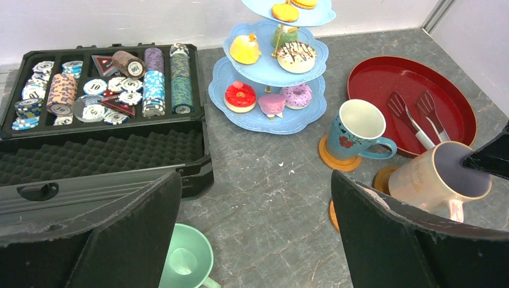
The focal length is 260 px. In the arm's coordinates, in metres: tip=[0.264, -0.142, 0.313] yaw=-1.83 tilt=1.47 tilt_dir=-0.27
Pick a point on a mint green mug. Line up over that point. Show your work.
Mint green mug: at (189, 256)
Going straight down, the gripper lands at: (236, 264)
Offset right in the image: about -0.070 m
Offset up in the image: about 0.008 m
Image right, in the arm's axes = (cos(yaw), sin(yaw)) = (cos(-1.83), sin(-1.83)) = (-0.256, -0.967)
Image up, in the arm's axes = (-sin(yaw), cos(yaw)) = (0.967, -0.256)
Move = offset right * image right + offset up * image up = -0.070 * (-0.256, -0.967) + 0.008 * (0.967, -0.256) = (0.026, 0.066) m
Target = tip + move = (0.264, -0.142) + (0.026, 0.066) = (0.290, -0.076) m
Distance to move = sqrt(0.026^2 + 0.066^2) = 0.071 m
Lined up before moving (within 0.02 m)? 0.071 >= 0.02, so no
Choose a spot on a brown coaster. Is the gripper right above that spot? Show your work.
Brown coaster: at (350, 164)
Going straight down, the gripper lands at: (236, 264)
Offset right in the image: about 0.216 m
Offset up in the image: about 0.179 m
Image right, in the arm's axes = (cos(yaw), sin(yaw)) = (cos(-1.83), sin(-1.83)) = (-0.256, -0.967)
Image up, in the arm's axes = (-sin(yaw), cos(yaw)) = (0.967, -0.256)
Move = offset right * image right + offset up * image up = 0.216 * (-0.256, -0.967) + 0.179 * (0.967, -0.256) = (0.118, -0.255) m
Target = tip + move = (0.264, -0.142) + (0.118, -0.255) = (0.382, -0.397) m
Distance to move = sqrt(0.118^2 + (-0.255)^2) = 0.281 m
Lined up (within 0.02 m)? 0.281 >= 0.02, so no
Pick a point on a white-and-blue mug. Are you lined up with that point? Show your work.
White-and-blue mug: at (350, 142)
Going straight down, the gripper lands at: (236, 264)
Offset right in the image: about 0.181 m
Offset up in the image: about 0.174 m
Image right, in the arm's axes = (cos(yaw), sin(yaw)) = (cos(-1.83), sin(-1.83)) = (-0.256, -0.967)
Image up, in the arm's axes = (-sin(yaw), cos(yaw)) = (0.967, -0.256)
Move = offset right * image right + offset up * image up = 0.181 * (-0.256, -0.967) + 0.174 * (0.967, -0.256) = (0.122, -0.220) m
Target = tip + move = (0.264, -0.142) + (0.122, -0.220) = (0.386, -0.362) m
Distance to move = sqrt(0.122^2 + (-0.220)^2) = 0.252 m
Lined up (within 0.02 m)? 0.252 >= 0.02, so no
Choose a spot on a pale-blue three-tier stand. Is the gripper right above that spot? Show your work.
Pale-blue three-tier stand: at (264, 75)
Going straight down, the gripper lands at: (236, 264)
Offset right in the image: about 0.035 m
Offset up in the image: about 0.293 m
Image right, in the arm's axes = (cos(yaw), sin(yaw)) = (cos(-1.83), sin(-1.83)) = (-0.256, -0.967)
Image up, in the arm's axes = (-sin(yaw), cos(yaw)) = (0.967, -0.256)
Move = offset right * image right + offset up * image up = 0.035 * (-0.256, -0.967) + 0.293 * (0.967, -0.256) = (0.274, -0.109) m
Target = tip + move = (0.264, -0.142) + (0.274, -0.109) = (0.538, -0.251) m
Distance to move = sqrt(0.274^2 + (-0.109)^2) = 0.295 m
Lined up (within 0.02 m)? 0.295 >= 0.02, so no
